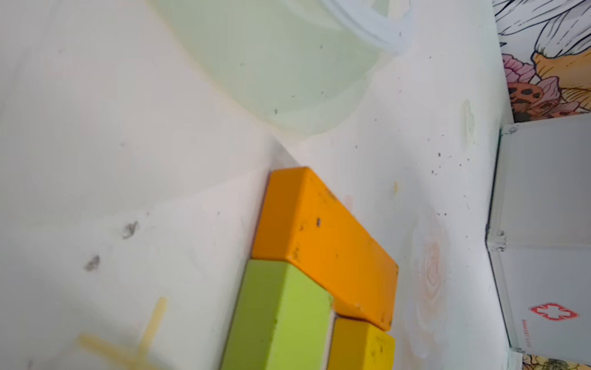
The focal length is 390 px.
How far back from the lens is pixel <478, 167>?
42.4 cm
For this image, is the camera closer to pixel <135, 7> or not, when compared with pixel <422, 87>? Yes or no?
yes
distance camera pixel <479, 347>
42.2 cm
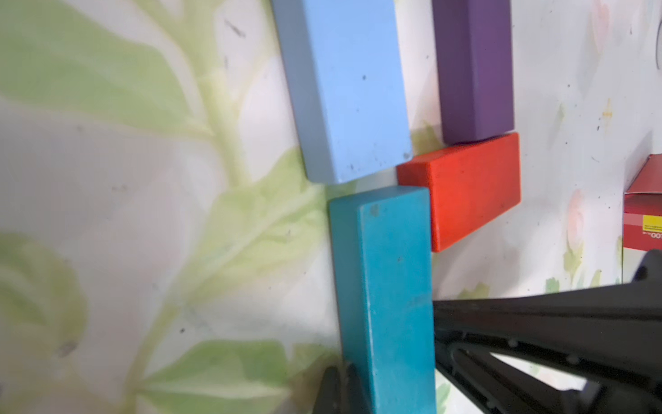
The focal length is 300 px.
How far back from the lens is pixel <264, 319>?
8.3 cm
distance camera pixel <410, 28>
10.5 cm
